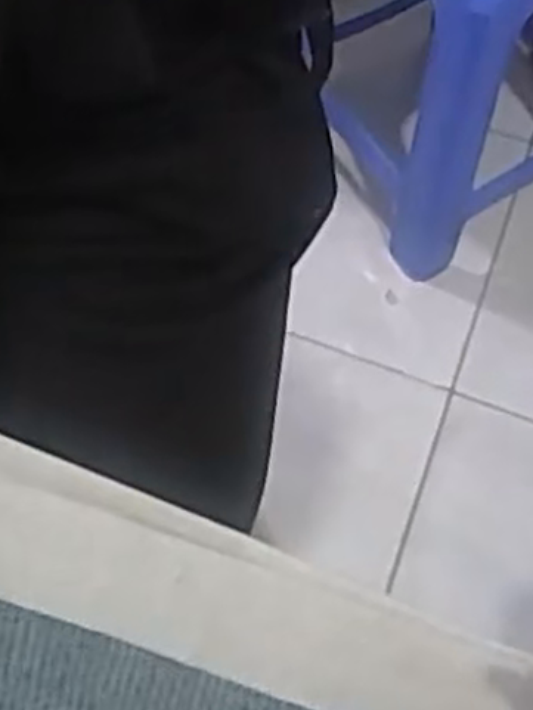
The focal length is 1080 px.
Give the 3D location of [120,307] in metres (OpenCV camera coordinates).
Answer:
(-0.068, -0.022, 0.497)

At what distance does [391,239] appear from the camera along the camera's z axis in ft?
4.714

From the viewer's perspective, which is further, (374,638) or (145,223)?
(145,223)

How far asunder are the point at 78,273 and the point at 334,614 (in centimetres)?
20.1

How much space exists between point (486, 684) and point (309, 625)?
0.193 ft

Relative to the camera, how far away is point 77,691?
1.209ft

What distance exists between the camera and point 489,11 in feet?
3.462

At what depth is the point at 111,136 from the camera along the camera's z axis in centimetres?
47.8

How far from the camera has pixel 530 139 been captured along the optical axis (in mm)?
1561

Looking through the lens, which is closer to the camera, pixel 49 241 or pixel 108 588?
pixel 108 588

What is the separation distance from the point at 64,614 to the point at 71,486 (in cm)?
4.5

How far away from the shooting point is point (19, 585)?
0.382 metres

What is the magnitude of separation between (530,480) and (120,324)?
88.2 cm

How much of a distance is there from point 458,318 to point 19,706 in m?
1.093

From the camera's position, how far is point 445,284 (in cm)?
142.0

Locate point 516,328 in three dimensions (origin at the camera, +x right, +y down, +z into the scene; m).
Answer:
(0.314, -0.037, 1.392)

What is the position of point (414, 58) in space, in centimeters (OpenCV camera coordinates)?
(21.7, -43.5, 154.9)

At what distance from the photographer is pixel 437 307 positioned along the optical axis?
1405 mm

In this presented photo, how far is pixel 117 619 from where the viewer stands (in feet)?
1.241

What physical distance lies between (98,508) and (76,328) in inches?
4.97

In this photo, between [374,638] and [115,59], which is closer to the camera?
[374,638]
